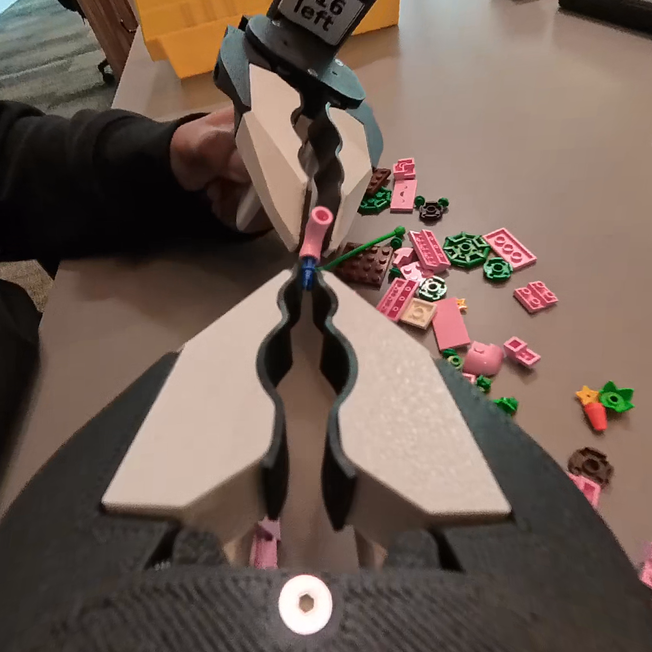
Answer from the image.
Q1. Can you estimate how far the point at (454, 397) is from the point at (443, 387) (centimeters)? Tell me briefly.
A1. I get 0.3 centimeters.

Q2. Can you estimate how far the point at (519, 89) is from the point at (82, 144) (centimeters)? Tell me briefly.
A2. I get 35.3 centimeters.

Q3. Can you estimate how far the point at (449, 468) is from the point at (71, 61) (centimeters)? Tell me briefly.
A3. I get 349.0 centimeters.

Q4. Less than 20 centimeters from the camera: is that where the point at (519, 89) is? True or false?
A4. false

